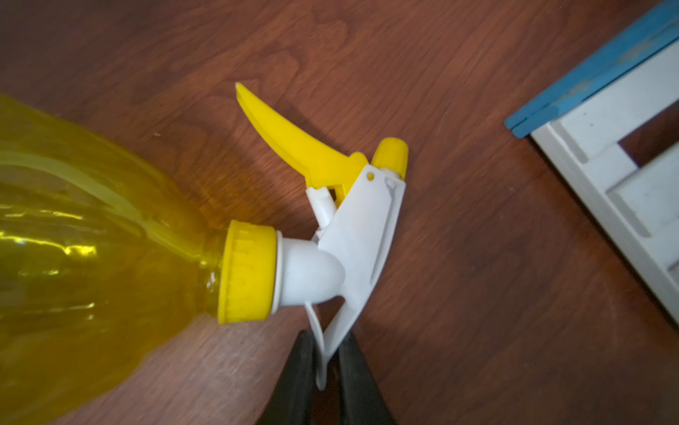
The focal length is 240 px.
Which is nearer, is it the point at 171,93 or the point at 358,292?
the point at 358,292

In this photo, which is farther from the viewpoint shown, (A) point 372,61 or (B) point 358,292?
(A) point 372,61

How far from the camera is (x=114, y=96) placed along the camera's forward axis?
12.3 centimetres

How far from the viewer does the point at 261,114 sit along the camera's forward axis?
0.105 metres

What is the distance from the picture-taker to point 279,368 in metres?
0.097

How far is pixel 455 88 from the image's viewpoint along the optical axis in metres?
0.123

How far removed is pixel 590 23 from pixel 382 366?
0.197m

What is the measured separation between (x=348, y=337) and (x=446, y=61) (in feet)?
0.443

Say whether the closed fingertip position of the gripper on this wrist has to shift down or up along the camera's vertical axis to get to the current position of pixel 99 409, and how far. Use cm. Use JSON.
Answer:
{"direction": "down", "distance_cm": 2.4}

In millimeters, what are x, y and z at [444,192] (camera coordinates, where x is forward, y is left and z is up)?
(112, -55, 7)

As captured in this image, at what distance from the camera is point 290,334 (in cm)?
10.0

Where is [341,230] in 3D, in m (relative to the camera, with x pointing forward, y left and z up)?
(0.091, -0.005, -0.008)

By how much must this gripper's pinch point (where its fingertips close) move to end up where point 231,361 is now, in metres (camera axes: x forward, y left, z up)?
(0.003, 0.040, -0.008)

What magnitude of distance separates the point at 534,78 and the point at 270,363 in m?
0.181

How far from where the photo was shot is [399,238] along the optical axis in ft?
0.353

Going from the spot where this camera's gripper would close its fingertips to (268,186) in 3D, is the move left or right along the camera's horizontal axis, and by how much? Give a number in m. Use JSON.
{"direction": "left", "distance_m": 0.028}

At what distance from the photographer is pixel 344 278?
0.089 meters

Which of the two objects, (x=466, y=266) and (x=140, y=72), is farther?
(x=140, y=72)

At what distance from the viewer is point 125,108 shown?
0.398ft

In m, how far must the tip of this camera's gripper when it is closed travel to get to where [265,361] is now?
0.027

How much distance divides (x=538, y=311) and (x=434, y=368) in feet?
0.166

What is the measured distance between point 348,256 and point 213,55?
0.122 metres

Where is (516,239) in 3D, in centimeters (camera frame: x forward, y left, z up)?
(10.7, -8.5, -1.3)

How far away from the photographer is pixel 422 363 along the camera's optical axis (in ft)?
0.320
